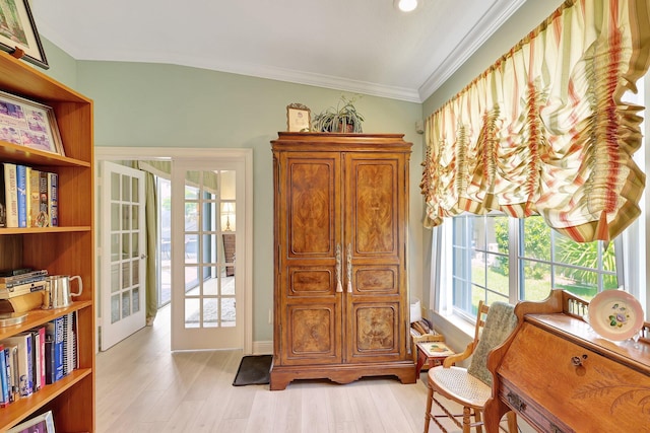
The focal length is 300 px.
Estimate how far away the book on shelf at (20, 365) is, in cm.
133.0
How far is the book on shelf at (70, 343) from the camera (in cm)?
153.8
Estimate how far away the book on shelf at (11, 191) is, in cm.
129.8
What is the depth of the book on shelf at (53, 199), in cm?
153.5
